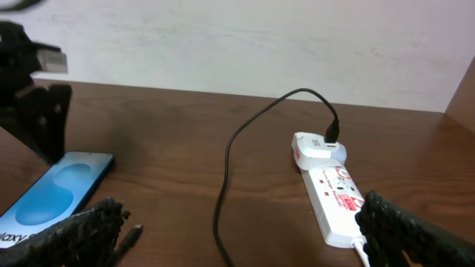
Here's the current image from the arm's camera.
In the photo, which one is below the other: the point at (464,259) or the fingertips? The point at (464,259)
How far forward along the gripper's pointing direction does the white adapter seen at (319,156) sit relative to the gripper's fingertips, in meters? 0.227 m
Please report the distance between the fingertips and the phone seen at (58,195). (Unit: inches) 11.4 in
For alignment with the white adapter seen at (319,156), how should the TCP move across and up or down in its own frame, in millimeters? Right 118 mm; down 102 mm
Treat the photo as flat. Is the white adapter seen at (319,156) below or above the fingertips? Above
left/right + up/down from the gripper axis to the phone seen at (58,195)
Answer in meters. Left 0.214 m; down 0.117 m
